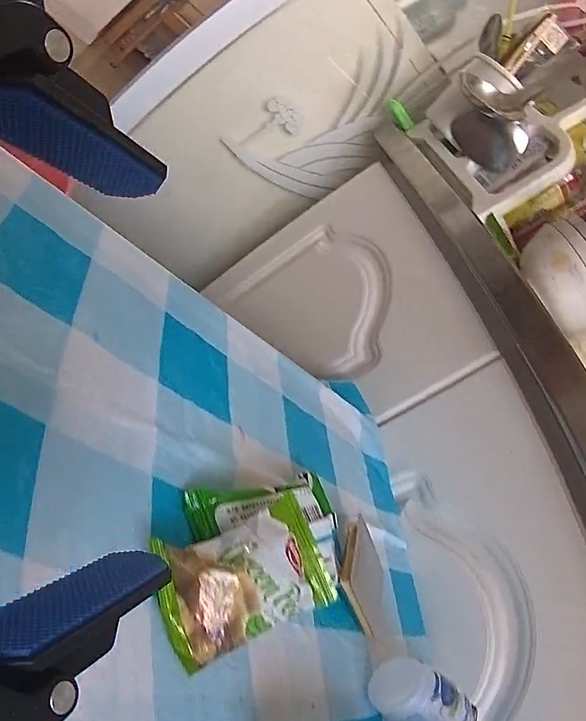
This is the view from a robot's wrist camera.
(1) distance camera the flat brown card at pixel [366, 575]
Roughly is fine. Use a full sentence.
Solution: The camera depth at the flat brown card at pixel [366, 575] is 28 cm.
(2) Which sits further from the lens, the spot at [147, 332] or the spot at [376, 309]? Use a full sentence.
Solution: When the spot at [376, 309] and the spot at [147, 332] are compared by camera distance, the farther is the spot at [376, 309].
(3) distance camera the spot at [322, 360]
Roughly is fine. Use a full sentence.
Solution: In camera coordinates, the spot at [322, 360] has a depth of 57 cm.
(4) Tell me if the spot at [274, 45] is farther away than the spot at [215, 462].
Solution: Yes
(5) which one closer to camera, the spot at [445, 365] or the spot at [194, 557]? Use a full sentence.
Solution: Looking at the spot at [445, 365] and the spot at [194, 557], the camera sits closer to the spot at [194, 557].
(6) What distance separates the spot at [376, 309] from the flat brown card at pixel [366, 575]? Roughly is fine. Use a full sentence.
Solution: The distance of the spot at [376, 309] from the flat brown card at pixel [366, 575] is about 34 cm.
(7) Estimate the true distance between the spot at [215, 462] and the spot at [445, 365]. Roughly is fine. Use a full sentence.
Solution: The straight-line distance between the spot at [215, 462] and the spot at [445, 365] is 28 cm.
